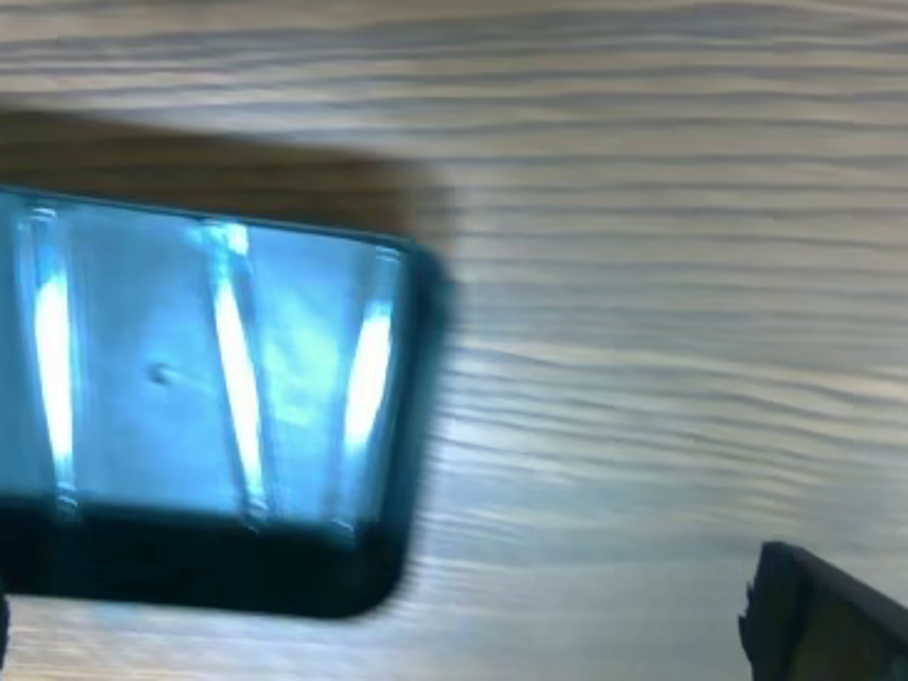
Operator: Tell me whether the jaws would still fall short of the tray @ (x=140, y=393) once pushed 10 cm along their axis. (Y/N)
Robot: Y.
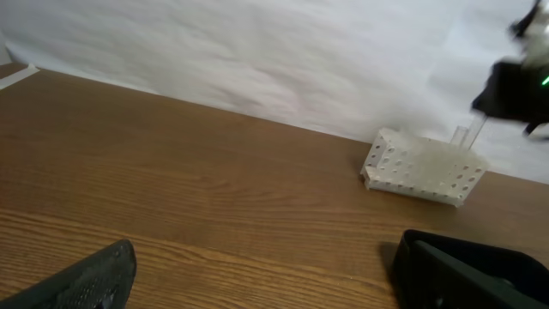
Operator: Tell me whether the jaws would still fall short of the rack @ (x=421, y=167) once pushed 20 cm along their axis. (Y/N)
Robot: Y.
